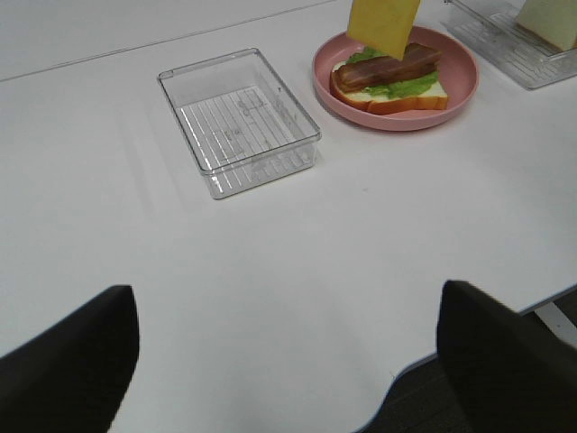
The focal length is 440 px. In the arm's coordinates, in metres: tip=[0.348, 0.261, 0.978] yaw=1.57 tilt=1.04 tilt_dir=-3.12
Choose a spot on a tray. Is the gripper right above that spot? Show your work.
Tray: at (251, 135)
Where the gripper would land: below the picture
Offset right in the picture ≈ -0.046 m
Offset up in the picture ≈ 0.343 m
Picture right, in the arm's axes = (cos(yaw), sin(yaw)) = (cos(1.57), sin(1.57)) = (0.001, 1.000)
Picture up, in the arm's axes = (-sin(yaw), cos(yaw)) = (-1.000, 0.001)
Move = offset right * picture right + offset up * picture up = -0.046 * (0.001, 1.000) + 0.343 * (-1.000, 0.001) = (-0.343, -0.046) m
Goal = tip + move = (0.348, 0.261) + (-0.343, -0.046) = (0.005, 0.215) m
Distance to move = sqrt((-0.343)^2 + (-0.046)^2) = 0.346 m
Lined up (within 0.02 m)? 0.346 >= 0.02, so no
